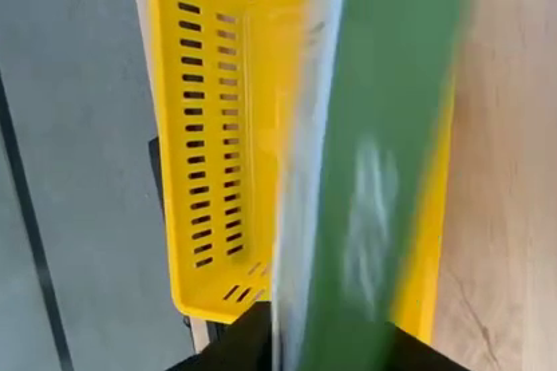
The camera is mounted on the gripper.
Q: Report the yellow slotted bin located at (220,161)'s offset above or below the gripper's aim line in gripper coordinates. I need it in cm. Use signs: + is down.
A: -2.3
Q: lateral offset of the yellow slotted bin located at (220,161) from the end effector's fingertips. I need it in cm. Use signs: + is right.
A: -3.4
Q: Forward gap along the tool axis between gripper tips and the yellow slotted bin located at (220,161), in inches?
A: 4.3
